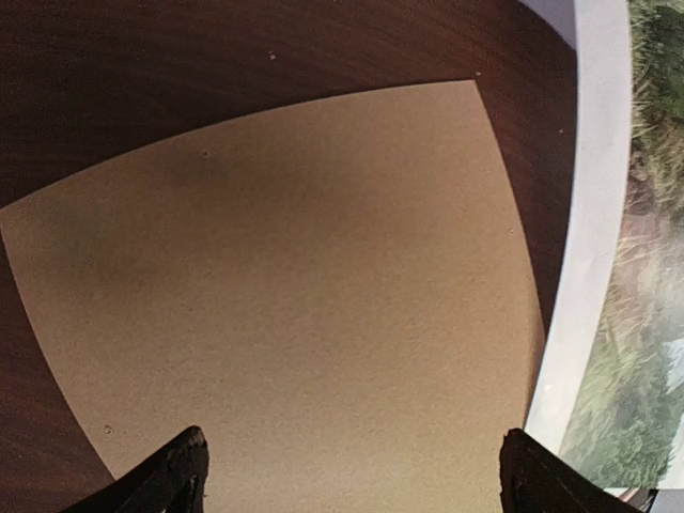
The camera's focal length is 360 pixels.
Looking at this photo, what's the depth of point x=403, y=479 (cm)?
approximately 20.6 centimeters

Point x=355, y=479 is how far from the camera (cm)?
approximately 19.1 centimeters

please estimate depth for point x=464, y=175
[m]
approximately 0.225 meters

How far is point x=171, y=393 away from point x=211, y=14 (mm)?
approximately 201 millimeters

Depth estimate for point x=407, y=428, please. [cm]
approximately 20.7 centimeters

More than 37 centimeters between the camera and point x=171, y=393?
no

